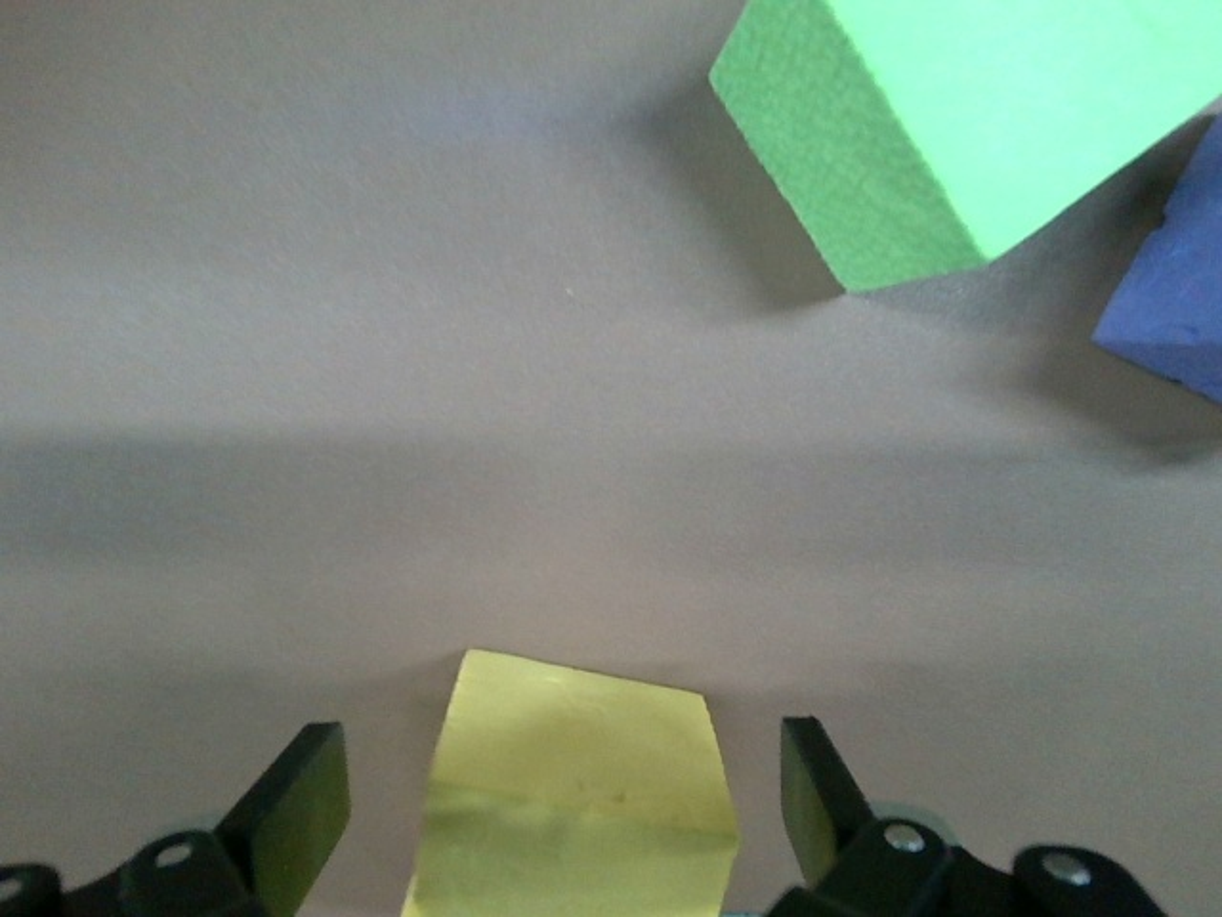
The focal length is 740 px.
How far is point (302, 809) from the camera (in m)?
0.13
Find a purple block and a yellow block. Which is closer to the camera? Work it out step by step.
Purple block: pixel (1159, 323), depth ≈ 16.2 cm
Yellow block: pixel (579, 801), depth ≈ 13.9 cm
Depths: 13.9 < 16.2
Answer: yellow block
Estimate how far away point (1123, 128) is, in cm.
11.8
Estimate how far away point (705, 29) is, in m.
0.17
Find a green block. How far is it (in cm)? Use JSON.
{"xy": [923, 132], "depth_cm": 11.7}
